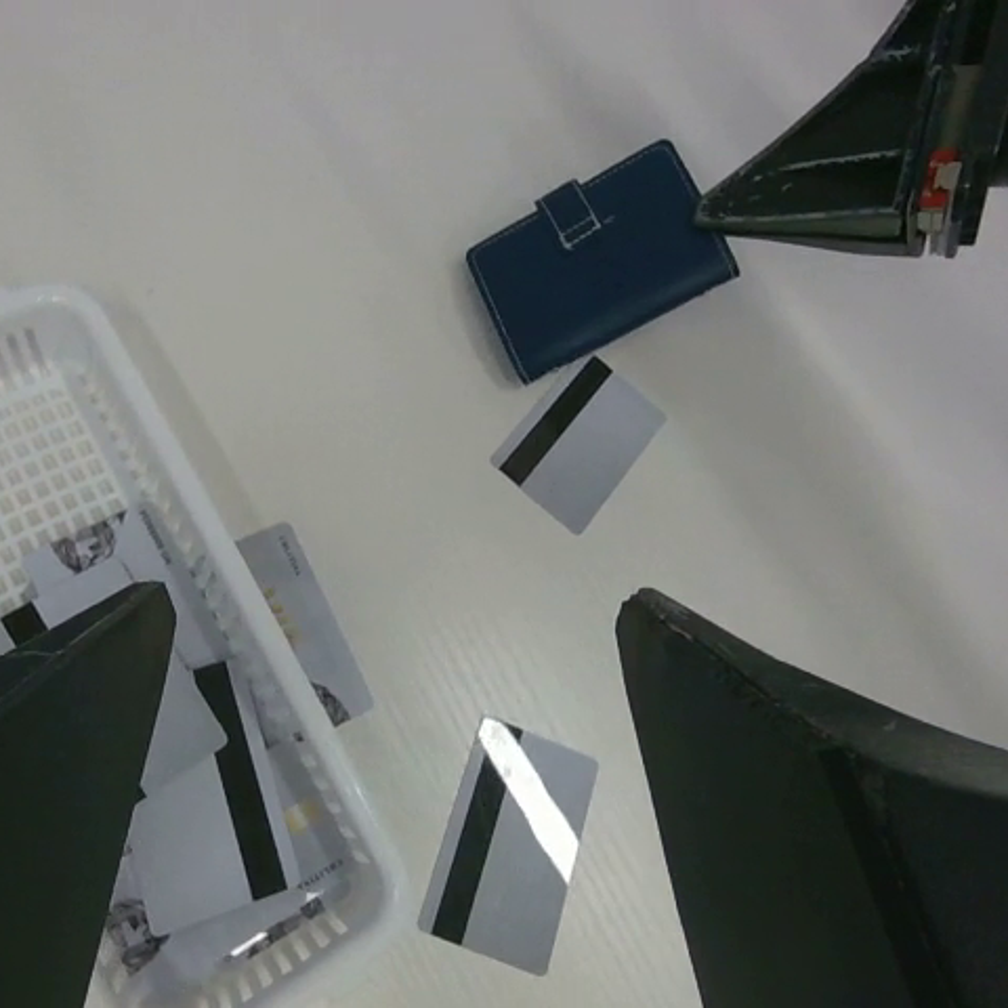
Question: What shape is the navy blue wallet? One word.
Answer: Rectangular

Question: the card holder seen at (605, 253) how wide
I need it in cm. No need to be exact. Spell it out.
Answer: ten centimetres

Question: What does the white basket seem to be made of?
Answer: It seems to be made of plastic.

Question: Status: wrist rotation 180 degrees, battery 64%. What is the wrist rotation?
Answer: 180 degrees

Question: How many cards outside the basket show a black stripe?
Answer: Two cards outside the basket show a black stripe.

